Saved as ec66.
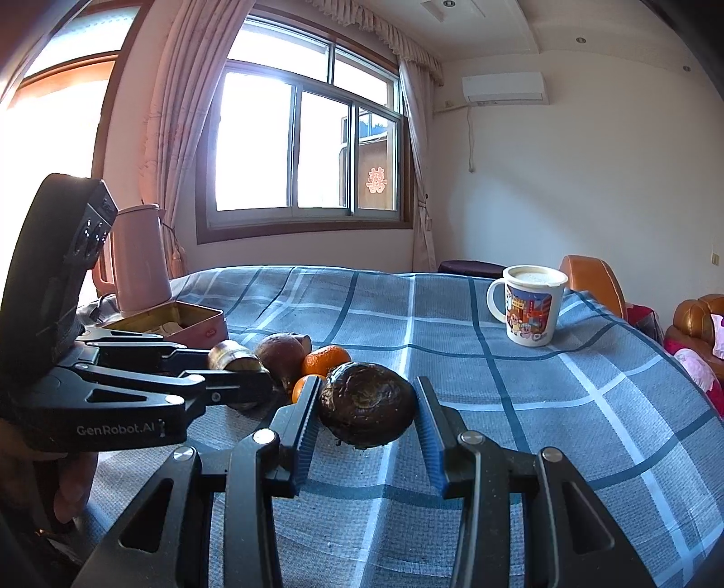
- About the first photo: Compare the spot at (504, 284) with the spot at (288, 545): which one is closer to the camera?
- The spot at (288, 545)
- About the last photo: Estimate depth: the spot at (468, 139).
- 2083 mm
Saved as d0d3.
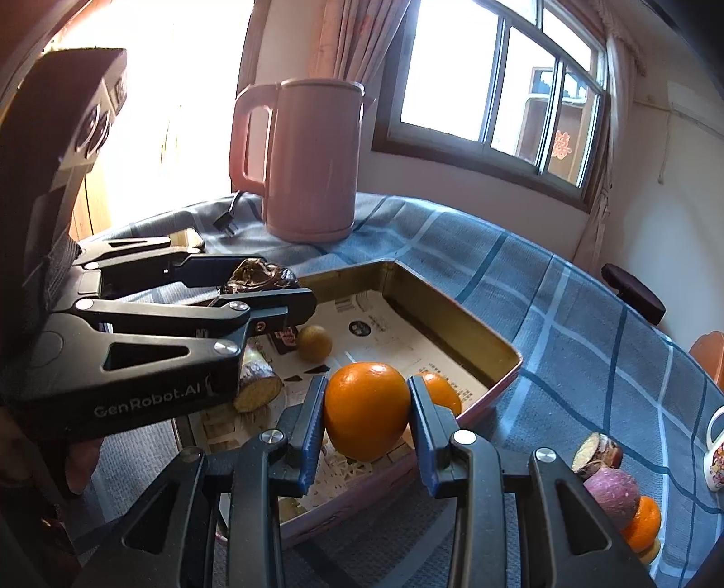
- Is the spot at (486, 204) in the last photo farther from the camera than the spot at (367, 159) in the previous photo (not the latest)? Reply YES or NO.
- NO
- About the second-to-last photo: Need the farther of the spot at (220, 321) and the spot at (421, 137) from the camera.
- The spot at (421, 137)
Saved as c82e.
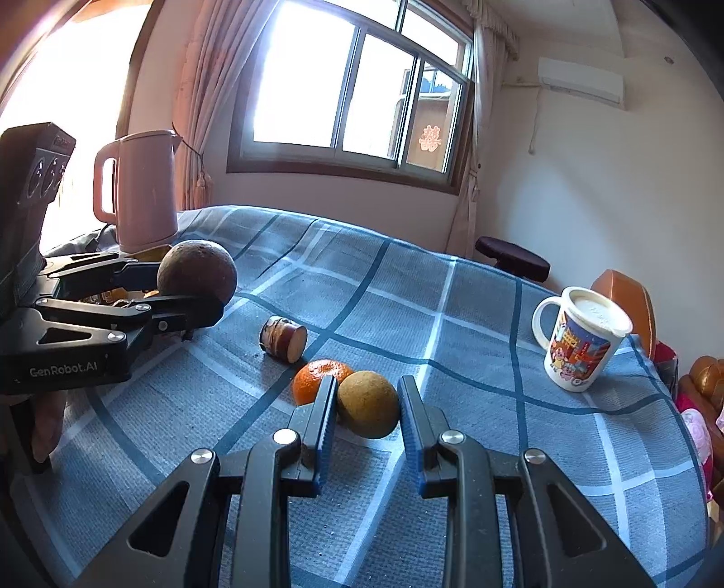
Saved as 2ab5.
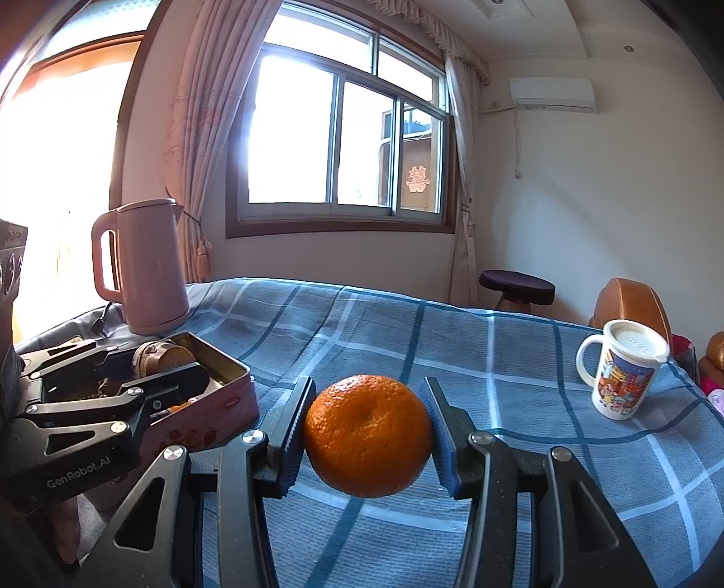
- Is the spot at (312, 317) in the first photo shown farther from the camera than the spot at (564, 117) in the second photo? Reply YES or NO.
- NO
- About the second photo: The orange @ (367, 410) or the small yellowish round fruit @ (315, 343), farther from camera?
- The small yellowish round fruit
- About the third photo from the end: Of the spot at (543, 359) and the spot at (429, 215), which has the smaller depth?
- The spot at (543, 359)
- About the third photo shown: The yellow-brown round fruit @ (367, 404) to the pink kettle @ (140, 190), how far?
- 537 mm
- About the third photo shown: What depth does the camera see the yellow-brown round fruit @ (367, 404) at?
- 100 mm
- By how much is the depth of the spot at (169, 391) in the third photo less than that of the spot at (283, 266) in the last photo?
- 1144 mm
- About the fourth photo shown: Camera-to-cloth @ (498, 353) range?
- 329 mm
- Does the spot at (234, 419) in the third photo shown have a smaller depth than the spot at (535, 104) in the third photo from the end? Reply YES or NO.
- YES
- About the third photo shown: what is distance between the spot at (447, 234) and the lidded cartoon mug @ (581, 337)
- 2238 mm
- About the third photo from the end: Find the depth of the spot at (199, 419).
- 139 mm
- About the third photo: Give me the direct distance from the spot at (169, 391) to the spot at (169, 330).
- 98 mm
